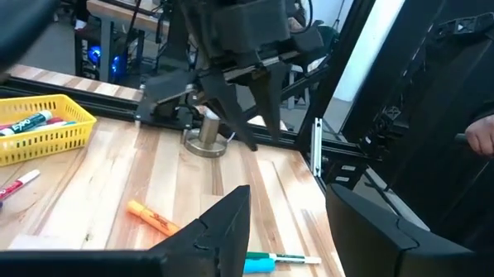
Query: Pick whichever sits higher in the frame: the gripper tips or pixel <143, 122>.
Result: Pixel <143, 122> is higher in the frame.
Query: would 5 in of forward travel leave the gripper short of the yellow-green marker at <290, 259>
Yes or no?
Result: Yes
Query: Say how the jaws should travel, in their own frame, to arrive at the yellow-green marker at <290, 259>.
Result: In the end effector's own frame, reaching the yellow-green marker at <290, 259> takes a move of 0.025 m to the right, 0.238 m down and 0.231 m forward.
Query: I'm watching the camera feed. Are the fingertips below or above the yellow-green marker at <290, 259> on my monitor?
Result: In the image, the fingertips are above the yellow-green marker at <290, 259>.
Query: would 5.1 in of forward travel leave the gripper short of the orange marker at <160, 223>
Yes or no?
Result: Yes
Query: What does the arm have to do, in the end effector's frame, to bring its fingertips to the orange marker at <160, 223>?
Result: Measured from the fingertips in the end effector's frame, the orange marker at <160, 223> lies 0.162 m to the left, 0.172 m down and 0.226 m forward.
